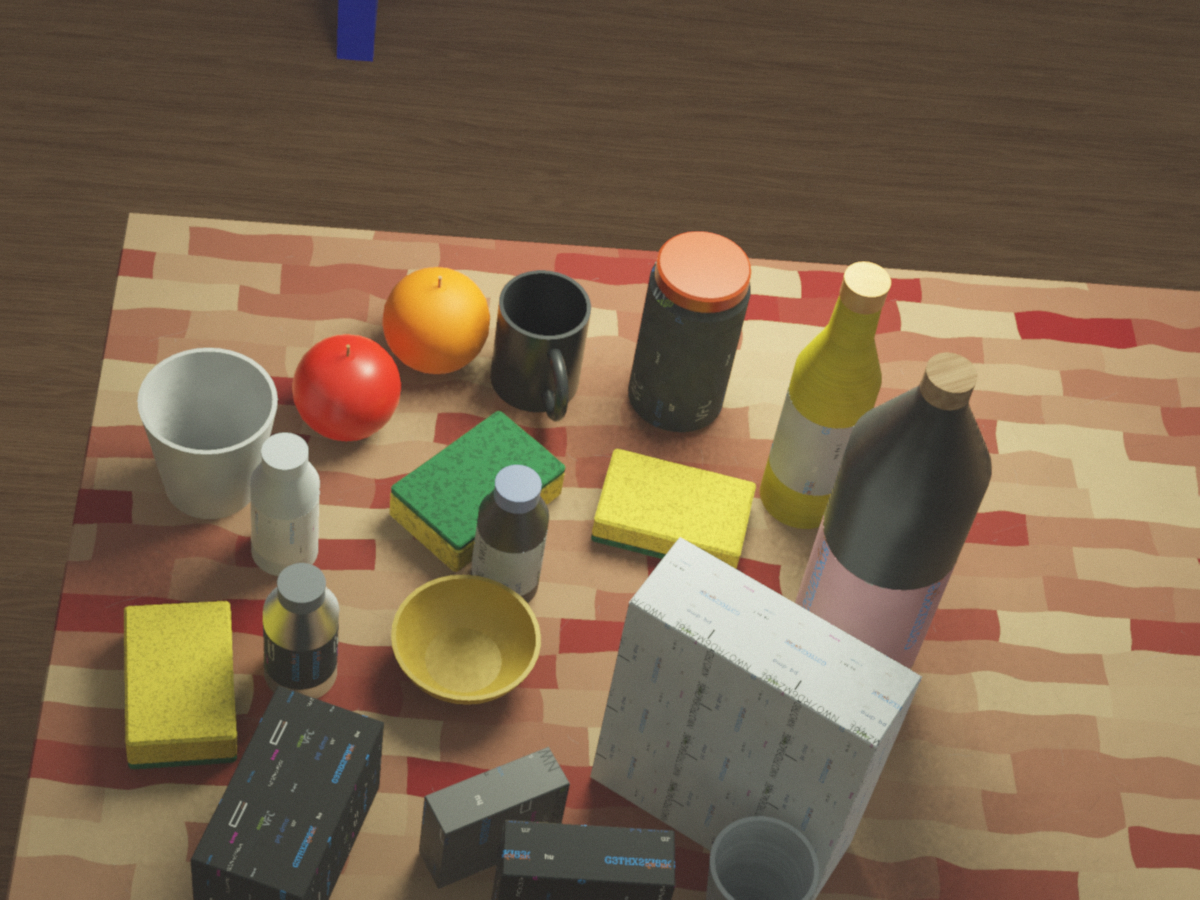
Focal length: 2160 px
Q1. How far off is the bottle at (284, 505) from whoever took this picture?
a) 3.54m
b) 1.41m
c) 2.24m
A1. b

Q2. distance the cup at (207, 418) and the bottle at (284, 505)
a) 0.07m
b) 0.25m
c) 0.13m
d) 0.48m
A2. c

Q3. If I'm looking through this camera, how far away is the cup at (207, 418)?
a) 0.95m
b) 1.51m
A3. b

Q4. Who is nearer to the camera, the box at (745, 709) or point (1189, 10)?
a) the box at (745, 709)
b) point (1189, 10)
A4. a

